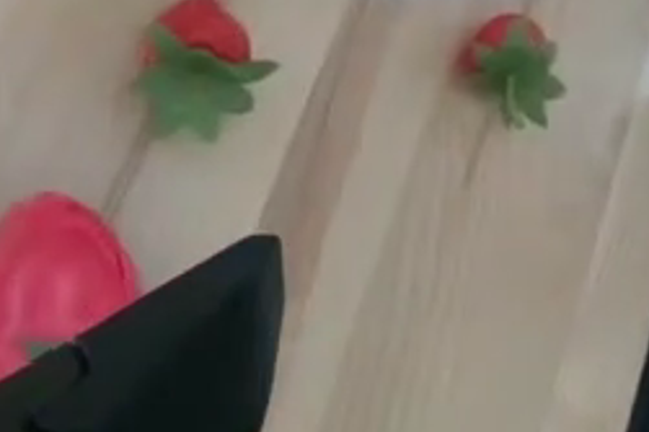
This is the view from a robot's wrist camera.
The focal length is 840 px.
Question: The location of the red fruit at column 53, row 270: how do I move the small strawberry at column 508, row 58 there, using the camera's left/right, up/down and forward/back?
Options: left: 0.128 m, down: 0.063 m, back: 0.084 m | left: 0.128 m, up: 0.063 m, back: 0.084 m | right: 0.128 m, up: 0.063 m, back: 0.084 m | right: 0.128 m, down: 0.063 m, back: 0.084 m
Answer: left: 0.128 m, down: 0.063 m, back: 0.084 m

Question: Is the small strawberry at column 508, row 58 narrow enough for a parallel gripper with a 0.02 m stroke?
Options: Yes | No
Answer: No

